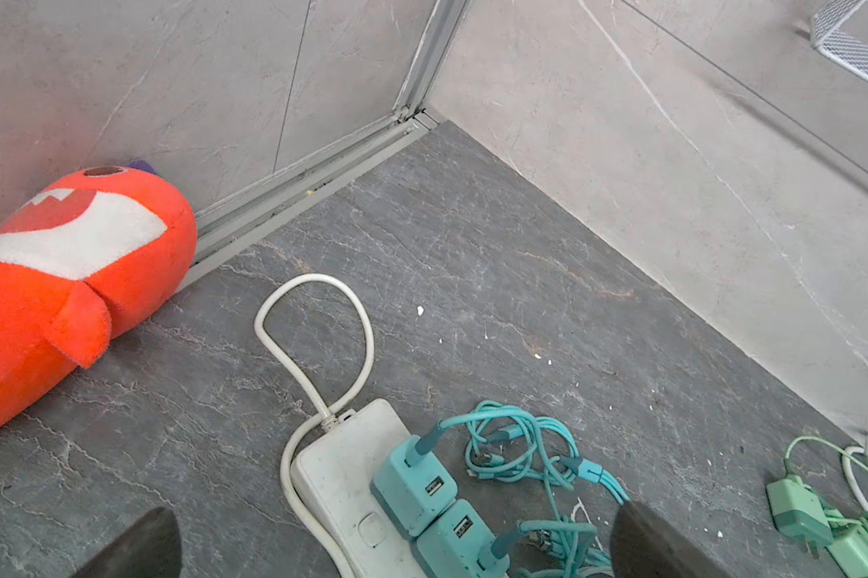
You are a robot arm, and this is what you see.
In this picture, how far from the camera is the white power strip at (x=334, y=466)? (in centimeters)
Its depth is about 27.9 cm.
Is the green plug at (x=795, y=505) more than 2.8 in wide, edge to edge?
no
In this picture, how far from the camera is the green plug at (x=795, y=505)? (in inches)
About 16.8 in from the camera.
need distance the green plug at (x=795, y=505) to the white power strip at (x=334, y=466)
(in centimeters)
Looks like 45.8 cm.
